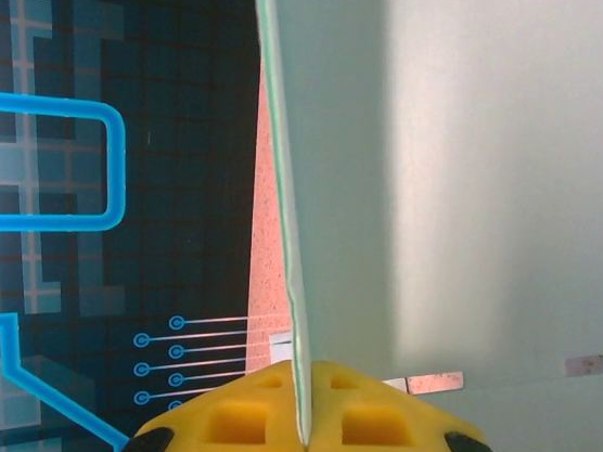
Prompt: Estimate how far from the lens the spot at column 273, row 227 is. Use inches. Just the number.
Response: 16.9

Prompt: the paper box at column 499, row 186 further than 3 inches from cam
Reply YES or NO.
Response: YES

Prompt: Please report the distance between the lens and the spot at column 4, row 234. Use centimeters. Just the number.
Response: 41.7

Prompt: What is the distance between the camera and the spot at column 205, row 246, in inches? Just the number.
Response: 19.3

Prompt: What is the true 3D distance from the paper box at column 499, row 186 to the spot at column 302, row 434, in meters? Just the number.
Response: 0.064

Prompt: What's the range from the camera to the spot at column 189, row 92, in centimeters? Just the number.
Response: 45.3

